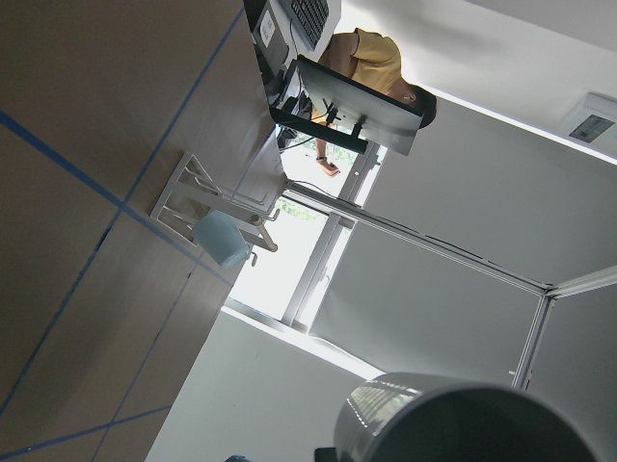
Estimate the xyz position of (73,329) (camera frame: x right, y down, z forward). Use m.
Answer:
(-0.359, 0.147, 0.684)

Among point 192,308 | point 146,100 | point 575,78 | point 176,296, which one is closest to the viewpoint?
point 146,100

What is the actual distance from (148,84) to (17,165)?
0.22 m

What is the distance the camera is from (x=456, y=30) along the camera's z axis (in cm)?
226.7

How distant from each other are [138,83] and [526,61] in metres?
2.22

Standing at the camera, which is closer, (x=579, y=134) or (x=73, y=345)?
(x=73, y=345)

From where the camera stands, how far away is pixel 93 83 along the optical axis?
51.8 centimetres

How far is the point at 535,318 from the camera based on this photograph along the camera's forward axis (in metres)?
1.36

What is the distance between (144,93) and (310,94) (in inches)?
27.24

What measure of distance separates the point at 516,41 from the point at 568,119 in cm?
55.7

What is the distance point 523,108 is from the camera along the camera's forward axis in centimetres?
260.7

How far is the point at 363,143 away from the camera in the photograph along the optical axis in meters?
1.26

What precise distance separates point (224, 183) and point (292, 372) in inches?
66.82

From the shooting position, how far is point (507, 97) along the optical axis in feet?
8.47

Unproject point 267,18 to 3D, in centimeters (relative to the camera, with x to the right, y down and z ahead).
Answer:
(-8.8, -45.9, 95.6)

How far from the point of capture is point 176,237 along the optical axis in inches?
35.25

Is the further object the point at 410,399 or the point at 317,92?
the point at 317,92

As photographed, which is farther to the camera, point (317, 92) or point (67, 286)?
point (317, 92)

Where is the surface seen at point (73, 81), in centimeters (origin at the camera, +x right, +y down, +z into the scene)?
(-25.7, -16.6, 48.8)

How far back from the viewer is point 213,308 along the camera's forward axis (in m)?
1.33

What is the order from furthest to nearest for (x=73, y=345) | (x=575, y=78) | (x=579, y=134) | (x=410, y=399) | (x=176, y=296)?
(x=579, y=134) > (x=575, y=78) > (x=176, y=296) > (x=73, y=345) > (x=410, y=399)

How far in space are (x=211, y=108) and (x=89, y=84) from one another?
0.31m

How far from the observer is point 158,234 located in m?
0.82
